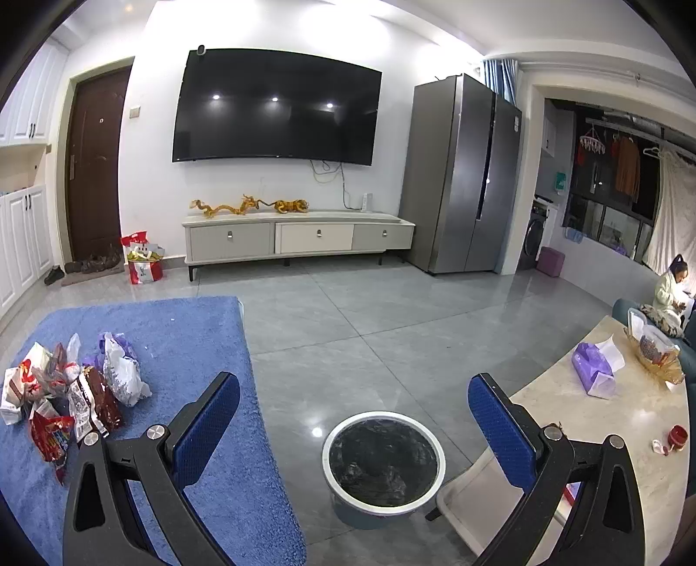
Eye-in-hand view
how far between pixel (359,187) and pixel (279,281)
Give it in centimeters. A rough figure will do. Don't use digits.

One hundred eight centimetres

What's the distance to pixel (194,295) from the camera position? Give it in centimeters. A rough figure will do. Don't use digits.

One hundred forty-four centimetres

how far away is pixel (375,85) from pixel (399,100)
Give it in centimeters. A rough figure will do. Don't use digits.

Thirty-one centimetres

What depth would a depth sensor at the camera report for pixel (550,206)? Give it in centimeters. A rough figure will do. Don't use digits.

Two hundred sixty-eight centimetres

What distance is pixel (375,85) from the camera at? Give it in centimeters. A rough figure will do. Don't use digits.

One hundred seventy centimetres

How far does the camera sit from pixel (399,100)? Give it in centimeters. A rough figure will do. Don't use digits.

One hundred ninety-one centimetres

